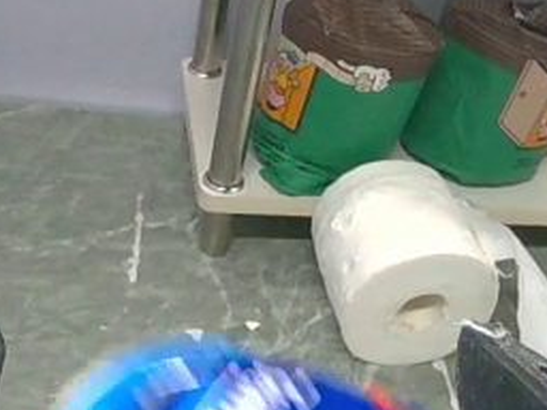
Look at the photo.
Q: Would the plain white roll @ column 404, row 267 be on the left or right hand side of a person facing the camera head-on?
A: left
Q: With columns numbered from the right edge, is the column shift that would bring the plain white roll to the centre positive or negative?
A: positive
